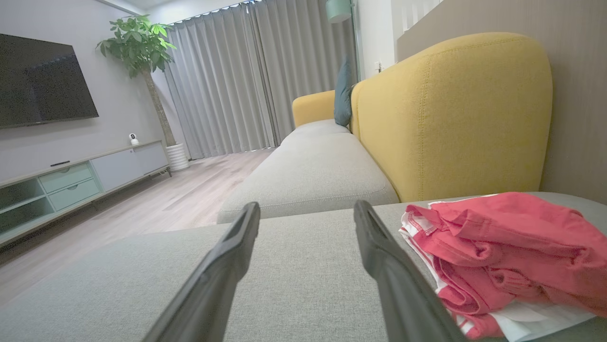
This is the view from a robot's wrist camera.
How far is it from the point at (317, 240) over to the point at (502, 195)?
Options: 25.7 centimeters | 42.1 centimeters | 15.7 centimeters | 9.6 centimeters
25.7 centimeters
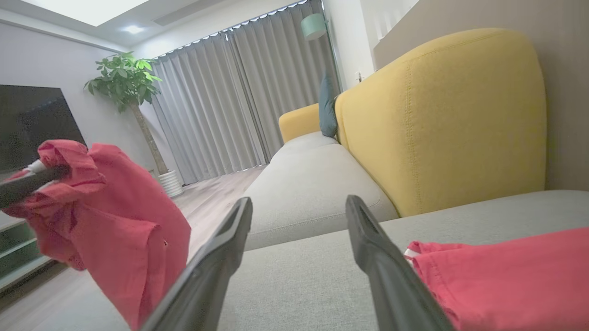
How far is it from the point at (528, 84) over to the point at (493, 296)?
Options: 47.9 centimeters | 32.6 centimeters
47.9 centimeters
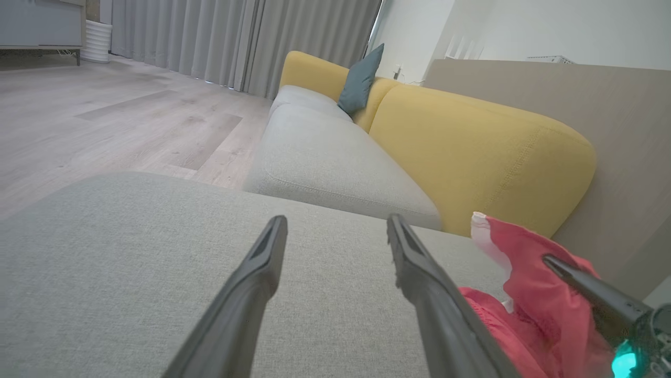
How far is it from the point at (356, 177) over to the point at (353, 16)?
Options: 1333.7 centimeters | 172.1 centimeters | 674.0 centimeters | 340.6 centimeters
340.6 centimeters
